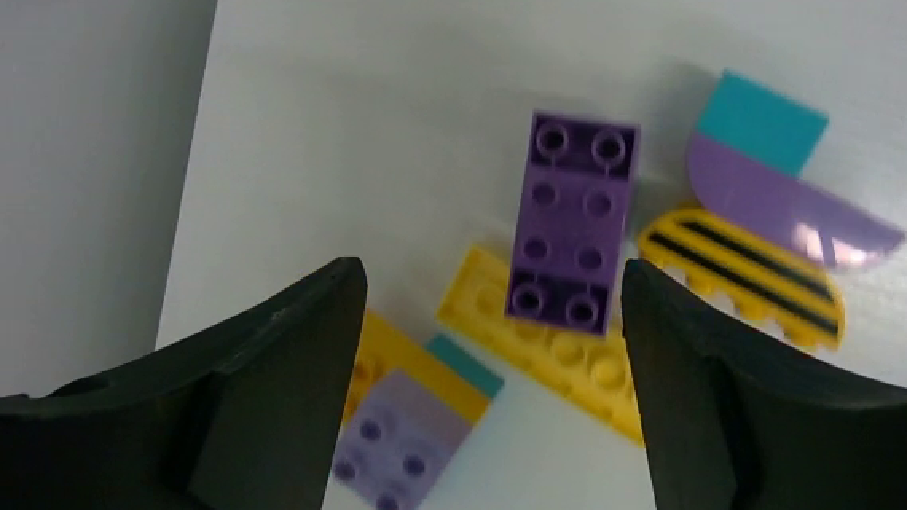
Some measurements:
[request] A person stands opposite the camera, facing it. Is 'reach left from the lilac brick at (402, 439)' the right advice for getting the teal brick at (749, 117)?
[reply] Yes.
[request] To slide the teal brick at (749, 117) away from the lilac brick at (402, 439), which way do I push it, right or left, from the camera's view?
[reply] Right.
